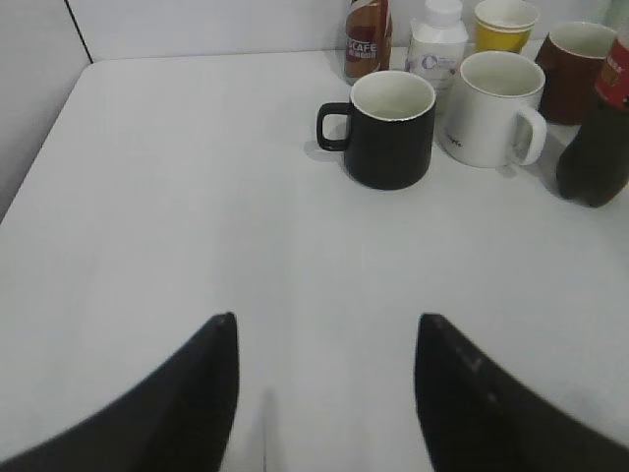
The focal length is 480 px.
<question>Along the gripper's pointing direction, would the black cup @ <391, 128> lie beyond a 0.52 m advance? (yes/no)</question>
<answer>No</answer>
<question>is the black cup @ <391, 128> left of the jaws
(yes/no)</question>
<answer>No</answer>
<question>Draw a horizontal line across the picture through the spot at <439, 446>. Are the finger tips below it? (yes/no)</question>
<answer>No</answer>
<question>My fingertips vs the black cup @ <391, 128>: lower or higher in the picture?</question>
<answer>Lower</answer>
